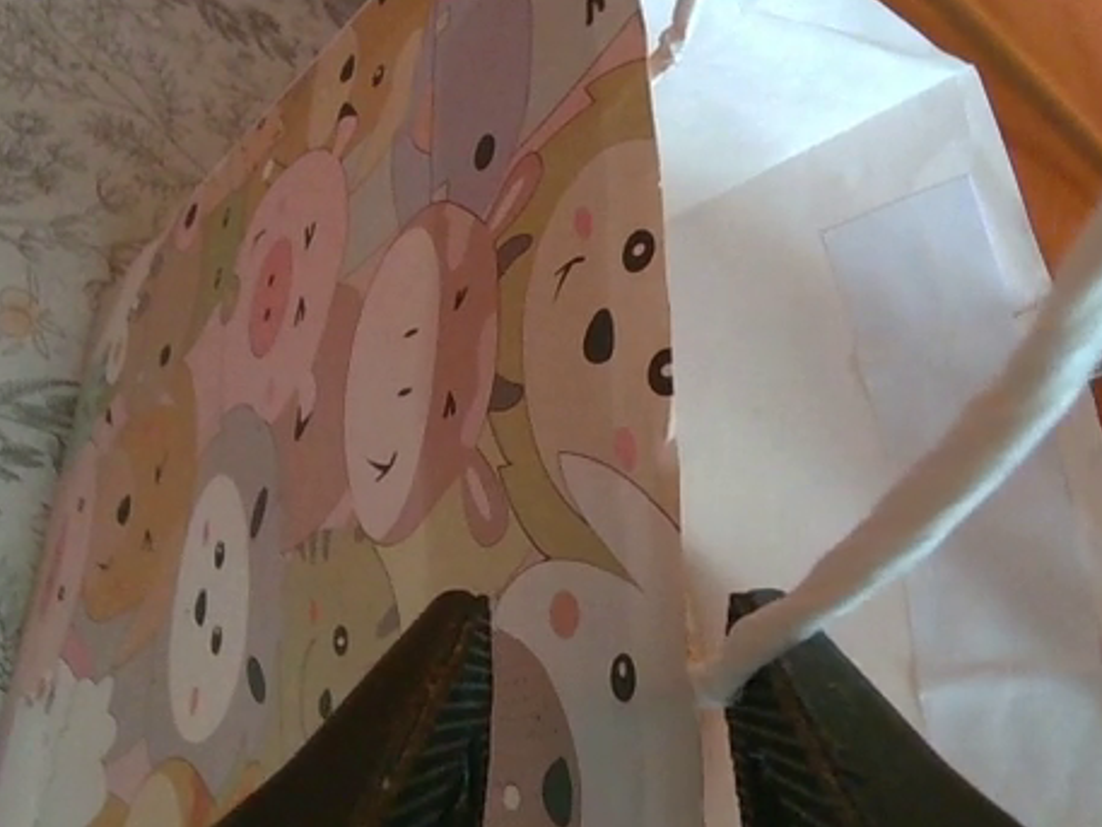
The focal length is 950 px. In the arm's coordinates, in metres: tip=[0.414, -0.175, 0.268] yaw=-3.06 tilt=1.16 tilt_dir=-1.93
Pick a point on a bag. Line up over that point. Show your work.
Bag: pixel (387, 389)
Going straight down, the gripper lands at: (611, 632)
Error right in the image ≈ 0.001 m
Error up in the image ≈ 0.045 m
Image right, in the arm's axes = (cos(yaw), sin(yaw)) = (cos(-3.06), sin(-3.06)) = (-0.997, -0.082)
Image up, in the arm's axes = (-sin(yaw), cos(yaw)) = (0.082, -0.997)
Move = error right · image right + error up · image up = 0.001 · (-0.997, -0.082) + 0.045 · (0.082, -0.997) = (0.003, -0.045) m
New position = tip + move = (0.414, -0.175) + (0.003, -0.045) = (0.417, -0.220) m
Length of the move = √(0.003² + (-0.045)²) = 0.045 m
Already lined up (within 0.02 m)? 0.045 ≥ 0.02, so no
